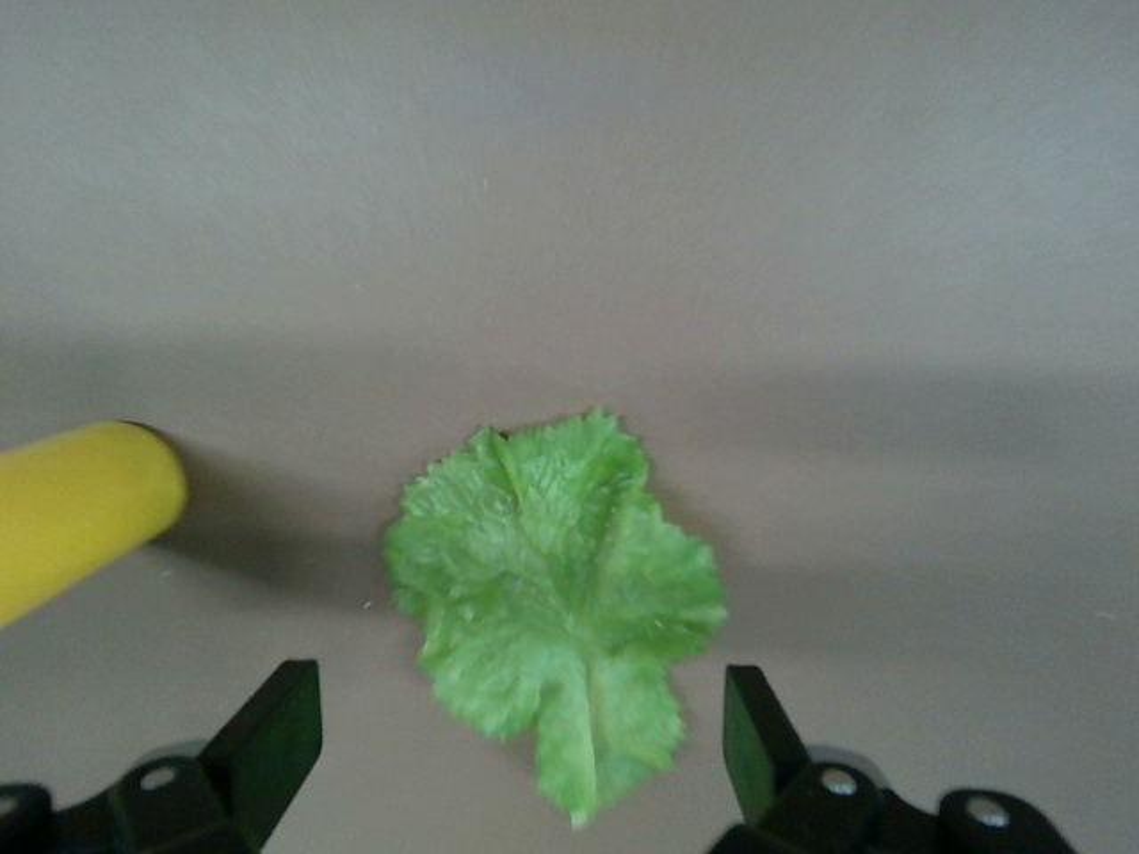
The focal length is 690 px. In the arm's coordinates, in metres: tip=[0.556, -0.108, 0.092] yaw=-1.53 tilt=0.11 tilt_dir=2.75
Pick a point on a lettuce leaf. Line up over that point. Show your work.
Lettuce leaf: pixel (556, 605)
Spot straight below the gripper: (552, 545)
Gap right in the picture: about 0.001 m
Gap up in the picture: about -0.024 m
Picture right, in the arm's axes = (cos(yaw), sin(yaw)) = (cos(-1.53), sin(-1.53)) = (0.041, -0.999)
Picture up, in the arm's axes = (-sin(yaw), cos(yaw)) = (0.999, 0.041)
Move = gap right * picture right + gap up * picture up = 0.001 * (0.041, -0.999) + (-0.024) * (0.999, 0.041) = (-0.024, -0.002) m
New position = tip + move = (0.556, -0.108) + (-0.024, -0.002) = (0.532, -0.110) m
Length of the move = sqrt((-0.024)^2 + (-0.002)^2) = 0.024 m
Already lined up (within 0.02 m)? 0.024 >= 0.02, so no
